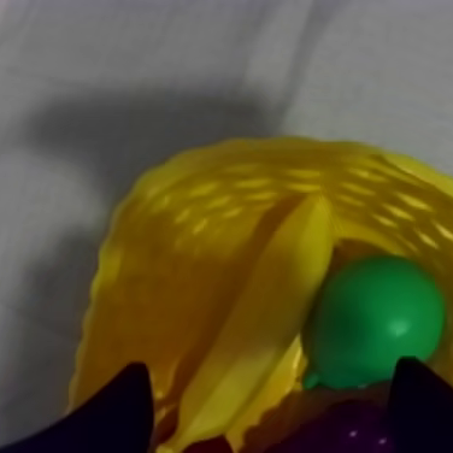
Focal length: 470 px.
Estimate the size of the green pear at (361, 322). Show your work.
True size ≈ 7.3 cm
Endpoints: (307, 322), (445, 322)
Size in the image = 445 − 307 = 138 px
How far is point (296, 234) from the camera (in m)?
0.24
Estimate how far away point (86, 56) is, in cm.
31.8
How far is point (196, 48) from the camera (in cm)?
31.2
